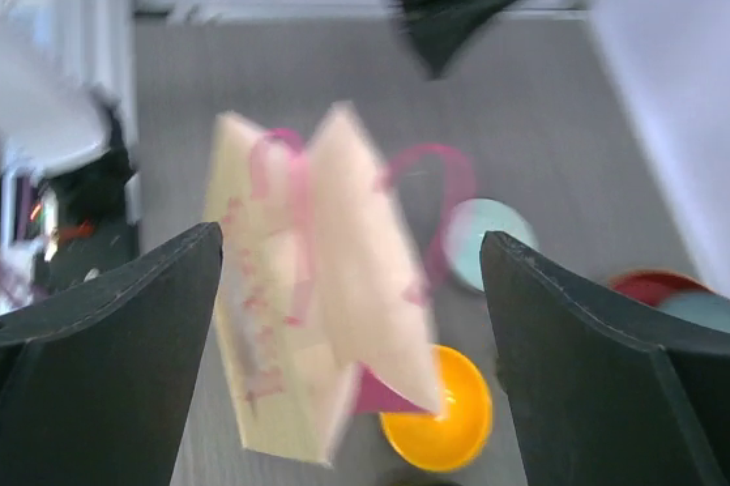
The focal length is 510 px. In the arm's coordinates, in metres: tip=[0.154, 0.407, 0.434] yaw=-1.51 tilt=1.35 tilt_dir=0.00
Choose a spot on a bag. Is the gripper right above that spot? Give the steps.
Bag: at (323, 310)
Spot straight below the gripper: (284, 339)
Offset right in the picture ≈ 0.020 m
Offset up in the picture ≈ 0.015 m
Picture right, in the arm's axes = (cos(yaw), sin(yaw)) = (cos(-1.51), sin(-1.51)) = (0.061, -0.998)
Picture up, in the arm's axes = (-sin(yaw), cos(yaw)) = (0.998, 0.061)
Move = offset right × picture right + offset up × picture up = 0.020 × (0.061, -0.998) + 0.015 × (0.998, 0.061) = (0.016, -0.019) m
Goal = tip + move = (0.154, 0.407) + (0.016, -0.019) = (0.170, 0.388) m
Length of the move = √(0.016² + (-0.019)²) = 0.025 m
Lined up (within 0.02 m)? 0.025 ≥ 0.02, so no
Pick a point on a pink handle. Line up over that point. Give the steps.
Pink handle: at (299, 174)
Spot straight below the gripper: (284, 339)
Offset right in the picture ≈ -0.001 m
Offset up in the picture ≈ 0.089 m
Picture right, in the arm's axes = (cos(yaw), sin(yaw)) = (cos(-1.51), sin(-1.51)) = (0.061, -0.998)
Picture up, in the arm's axes = (-sin(yaw), cos(yaw)) = (0.998, 0.061)
Move = offset right × picture right + offset up × picture up = -0.001 × (0.061, -0.998) + 0.089 × (0.998, 0.061) = (0.089, 0.006) m
Goal = tip + move = (0.154, 0.407) + (0.089, 0.006) = (0.243, 0.413) m
Length of the move = √(0.089² + 0.006²) = 0.089 m
Lined up to begin with (within 0.02 m)? 0.089 ≥ 0.02, so no
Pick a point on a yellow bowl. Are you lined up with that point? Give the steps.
Yellow bowl: at (444, 442)
Spot straight below the gripper: (284, 339)
Offset right in the picture ≈ 0.185 m
Offset up in the picture ≈ -0.054 m
Picture right, in the arm's axes = (cos(yaw), sin(yaw)) = (cos(-1.51), sin(-1.51)) = (0.061, -0.998)
Picture up, in the arm's axes = (-sin(yaw), cos(yaw)) = (0.998, 0.061)
Move = offset right × picture right + offset up × picture up = 0.185 × (0.061, -0.998) + (-0.054) × (0.998, 0.061) = (-0.043, -0.188) m
Goal = tip + move = (0.154, 0.407) + (-0.043, -0.188) = (0.111, 0.219) m
Length of the move = √((-0.043)² + (-0.188)²) = 0.193 m
Lined up (within 0.02 m)? 0.193 ≥ 0.02, so no
